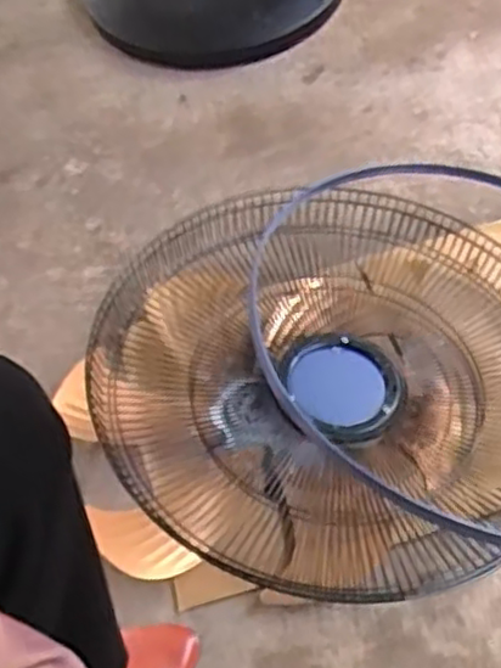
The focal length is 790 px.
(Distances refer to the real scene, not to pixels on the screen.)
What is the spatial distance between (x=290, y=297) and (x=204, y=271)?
0.092 metres

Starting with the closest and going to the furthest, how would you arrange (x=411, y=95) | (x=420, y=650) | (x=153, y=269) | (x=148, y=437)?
(x=420, y=650) → (x=148, y=437) → (x=153, y=269) → (x=411, y=95)

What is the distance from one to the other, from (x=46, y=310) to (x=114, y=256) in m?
0.099

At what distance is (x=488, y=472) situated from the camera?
0.756 meters

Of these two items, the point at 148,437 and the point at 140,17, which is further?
the point at 140,17

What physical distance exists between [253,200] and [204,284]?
10.3cm

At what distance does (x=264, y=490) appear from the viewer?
72.2 centimetres

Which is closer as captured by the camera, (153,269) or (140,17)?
(153,269)

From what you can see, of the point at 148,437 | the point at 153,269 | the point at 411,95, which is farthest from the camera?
the point at 411,95

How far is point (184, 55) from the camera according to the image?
3.573 feet

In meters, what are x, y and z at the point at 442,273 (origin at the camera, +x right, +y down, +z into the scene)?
(0.211, -0.066, 0.867)

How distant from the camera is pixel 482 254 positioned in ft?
2.787

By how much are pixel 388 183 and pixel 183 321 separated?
307 mm

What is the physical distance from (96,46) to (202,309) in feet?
1.515

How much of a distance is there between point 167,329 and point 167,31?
47.8 centimetres

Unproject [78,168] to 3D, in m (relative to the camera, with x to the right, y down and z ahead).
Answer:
(-0.206, -0.197, 1.019)

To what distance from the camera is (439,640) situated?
0.654m

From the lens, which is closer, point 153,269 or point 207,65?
point 153,269

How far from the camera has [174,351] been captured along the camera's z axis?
793mm

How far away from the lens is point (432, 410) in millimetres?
740

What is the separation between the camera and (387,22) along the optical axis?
110.9 cm

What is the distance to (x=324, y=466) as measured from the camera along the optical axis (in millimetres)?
731

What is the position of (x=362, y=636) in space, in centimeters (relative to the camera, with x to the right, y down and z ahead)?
(9.8, 26.4, 66.3)
